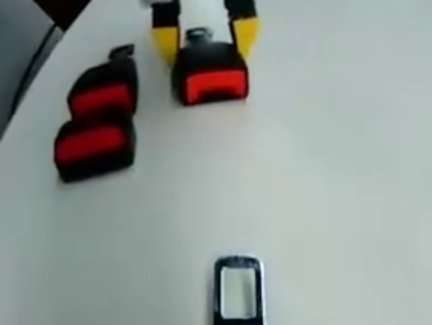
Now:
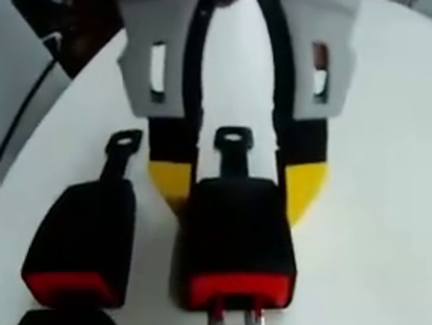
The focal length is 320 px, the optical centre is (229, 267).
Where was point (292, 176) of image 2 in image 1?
[238, 28]
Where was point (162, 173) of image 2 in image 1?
[160, 35]
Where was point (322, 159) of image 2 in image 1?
[254, 15]
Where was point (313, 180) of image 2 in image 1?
[251, 31]
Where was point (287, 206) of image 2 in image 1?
[237, 50]
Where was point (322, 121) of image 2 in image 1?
out of view
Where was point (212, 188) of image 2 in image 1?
[188, 49]
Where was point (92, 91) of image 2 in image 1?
[85, 33]
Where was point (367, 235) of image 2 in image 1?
[299, 73]
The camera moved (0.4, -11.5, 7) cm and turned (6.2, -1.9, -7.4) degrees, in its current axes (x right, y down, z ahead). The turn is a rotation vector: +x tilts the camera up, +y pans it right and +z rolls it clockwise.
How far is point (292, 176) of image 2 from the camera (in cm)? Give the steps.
Match in image 1: (238, 28)
Lens distortion: too large to triangulate
Estimated depth: about 14.5 cm
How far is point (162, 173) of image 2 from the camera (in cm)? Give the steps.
Match in image 1: (160, 35)
Lens distortion: too large to triangulate
Estimated depth: about 14.7 cm
